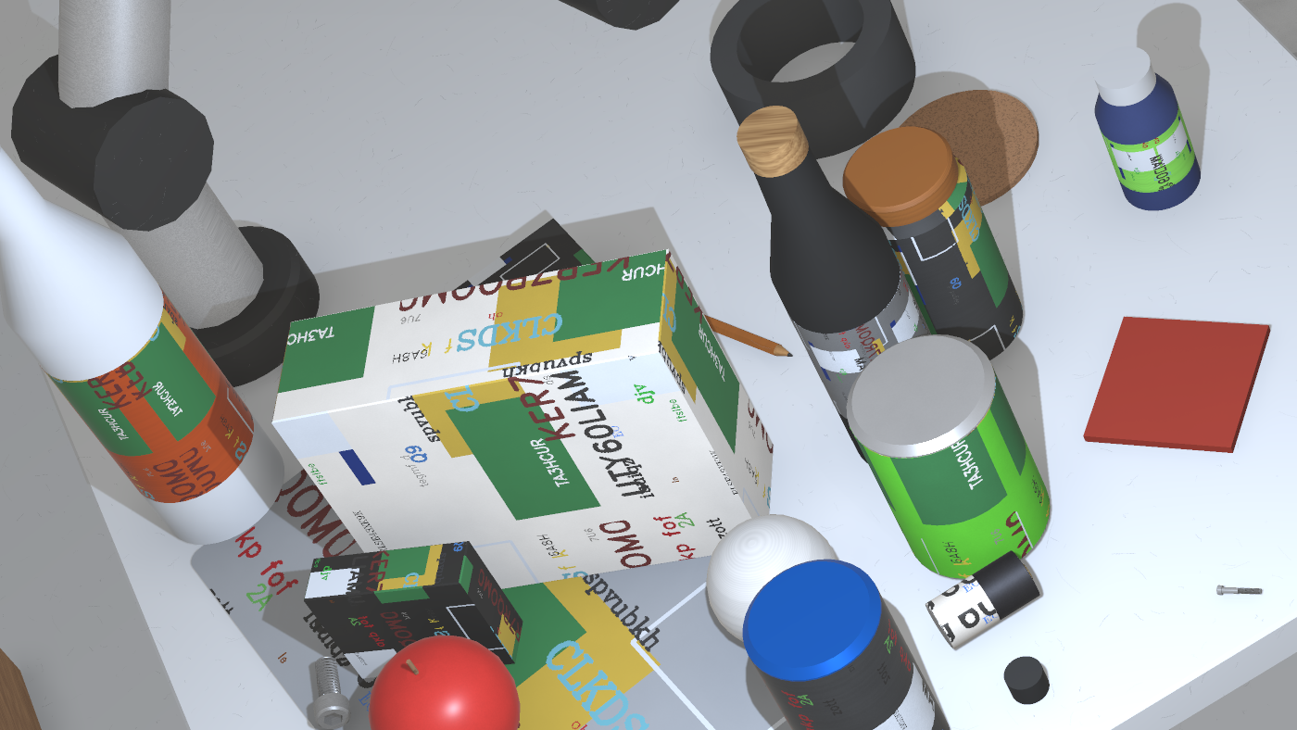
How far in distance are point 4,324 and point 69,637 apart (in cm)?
46.0

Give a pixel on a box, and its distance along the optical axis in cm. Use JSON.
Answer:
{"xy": [409, 602], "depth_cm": 160.1}

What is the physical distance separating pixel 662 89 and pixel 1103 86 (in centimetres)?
34.0

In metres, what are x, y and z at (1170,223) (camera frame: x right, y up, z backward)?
(0.276, 0.075, -1.667)

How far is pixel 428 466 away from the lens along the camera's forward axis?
1.591m

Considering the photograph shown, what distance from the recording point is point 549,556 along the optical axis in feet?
5.391

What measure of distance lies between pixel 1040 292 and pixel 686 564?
9.35 inches

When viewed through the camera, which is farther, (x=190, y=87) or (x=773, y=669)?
(x=190, y=87)

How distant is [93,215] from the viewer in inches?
78.40

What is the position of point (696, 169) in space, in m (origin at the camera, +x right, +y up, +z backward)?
(0.028, 0.113, -1.822)

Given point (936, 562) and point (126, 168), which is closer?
point (936, 562)

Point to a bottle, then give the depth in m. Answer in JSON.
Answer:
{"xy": [826, 258], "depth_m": 1.515}

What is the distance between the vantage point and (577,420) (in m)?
1.554

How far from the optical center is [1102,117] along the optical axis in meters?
1.640

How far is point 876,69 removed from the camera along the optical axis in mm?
1764

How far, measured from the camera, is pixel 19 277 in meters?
1.624

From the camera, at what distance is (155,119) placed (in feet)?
5.637

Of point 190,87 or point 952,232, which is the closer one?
point 952,232

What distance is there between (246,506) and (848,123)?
0.398m
